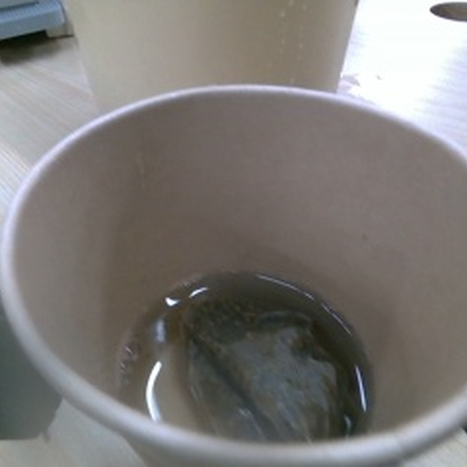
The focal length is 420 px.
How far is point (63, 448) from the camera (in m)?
0.116
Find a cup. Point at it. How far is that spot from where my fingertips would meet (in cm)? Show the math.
Where the fingertips would meet: pixel (231, 257), depth ~ 11.2 cm
Cup: pixel (162, 45), depth ~ 16.6 cm
Ahead = object depth - fingertip depth = 16.6 - 11.2 = 5.4 cm
Right of the fingertips ~ -2.3 cm
Down from the fingertips ~ -8.0 cm
Distance = sqrt(ahead**2 + right**2 + down**2) = sqrt(5.4**2 + (-2.3)**2 + (-8.0)**2) = 9.9 cm
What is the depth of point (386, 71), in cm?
27.0
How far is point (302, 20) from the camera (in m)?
0.162
